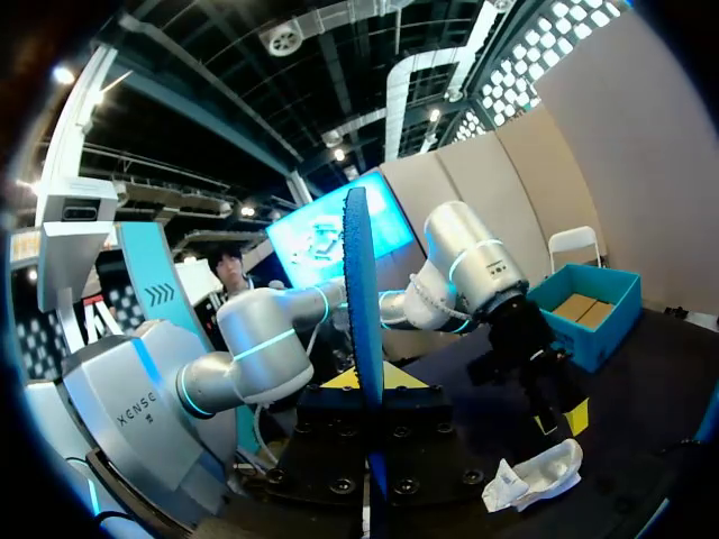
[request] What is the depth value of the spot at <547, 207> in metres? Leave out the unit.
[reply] 1.89
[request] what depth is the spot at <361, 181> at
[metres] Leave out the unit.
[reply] 1.79
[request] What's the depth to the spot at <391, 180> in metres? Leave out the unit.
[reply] 1.88
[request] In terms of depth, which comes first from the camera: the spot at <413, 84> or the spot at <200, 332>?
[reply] spot at <200, 332>
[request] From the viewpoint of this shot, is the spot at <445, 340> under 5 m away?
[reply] yes
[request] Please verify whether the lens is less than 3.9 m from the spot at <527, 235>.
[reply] yes
